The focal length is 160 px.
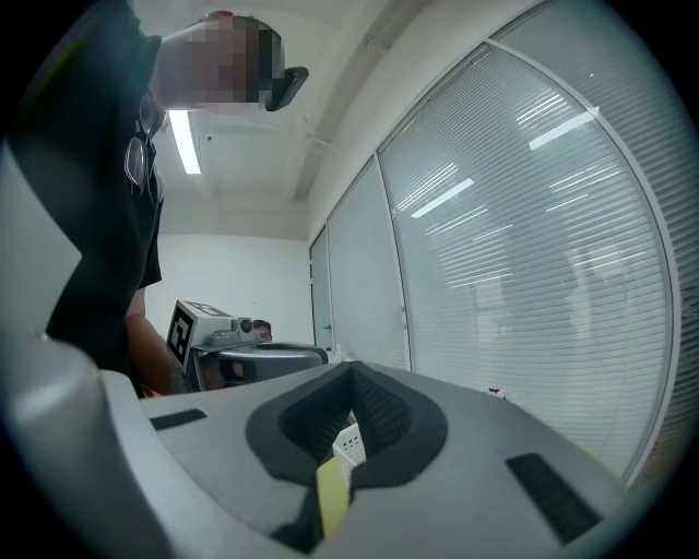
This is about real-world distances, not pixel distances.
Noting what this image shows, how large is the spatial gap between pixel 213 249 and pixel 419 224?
9.693ft

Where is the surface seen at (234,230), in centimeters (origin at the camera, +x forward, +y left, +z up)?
(238.1, 195.6, 81.2)

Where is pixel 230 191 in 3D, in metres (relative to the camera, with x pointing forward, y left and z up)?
(2.360, 2.135, 1.565)

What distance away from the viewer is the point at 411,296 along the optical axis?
849 millimetres

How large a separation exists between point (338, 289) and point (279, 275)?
1.355m

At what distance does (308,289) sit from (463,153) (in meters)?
2.538

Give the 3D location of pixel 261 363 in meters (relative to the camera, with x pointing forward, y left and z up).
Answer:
(0.132, 0.082, -0.077)

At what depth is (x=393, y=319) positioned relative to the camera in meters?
0.948

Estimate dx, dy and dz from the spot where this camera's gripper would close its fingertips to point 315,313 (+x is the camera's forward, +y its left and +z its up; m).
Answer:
(2.341, 0.535, -0.476)

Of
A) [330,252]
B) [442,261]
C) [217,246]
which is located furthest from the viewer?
[217,246]

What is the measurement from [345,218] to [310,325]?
69.97 inches

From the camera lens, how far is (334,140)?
1819 millimetres

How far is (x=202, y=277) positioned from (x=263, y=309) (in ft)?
3.710

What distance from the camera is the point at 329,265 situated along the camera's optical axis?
1.871 meters

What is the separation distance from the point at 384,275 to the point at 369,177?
0.799 metres

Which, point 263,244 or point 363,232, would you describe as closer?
point 363,232

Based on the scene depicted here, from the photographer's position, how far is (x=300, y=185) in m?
2.675

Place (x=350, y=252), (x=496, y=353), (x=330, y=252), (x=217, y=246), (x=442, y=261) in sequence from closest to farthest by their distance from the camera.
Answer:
(x=496, y=353) < (x=442, y=261) < (x=350, y=252) < (x=330, y=252) < (x=217, y=246)

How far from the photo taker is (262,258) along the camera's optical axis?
2.491m

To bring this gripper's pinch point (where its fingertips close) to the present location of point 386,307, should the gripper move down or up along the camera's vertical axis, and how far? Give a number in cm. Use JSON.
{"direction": "down", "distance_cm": 12.4}

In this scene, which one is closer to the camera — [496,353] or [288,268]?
[496,353]

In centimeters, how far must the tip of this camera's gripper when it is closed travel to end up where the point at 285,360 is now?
6.4

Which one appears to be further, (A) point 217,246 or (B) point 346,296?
(A) point 217,246

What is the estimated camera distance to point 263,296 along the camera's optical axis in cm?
239.8

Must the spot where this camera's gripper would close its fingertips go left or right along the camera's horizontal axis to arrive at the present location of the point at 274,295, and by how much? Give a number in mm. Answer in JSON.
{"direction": "left", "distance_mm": 1192}

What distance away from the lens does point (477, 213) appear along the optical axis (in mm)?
529

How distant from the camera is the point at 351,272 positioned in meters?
1.425
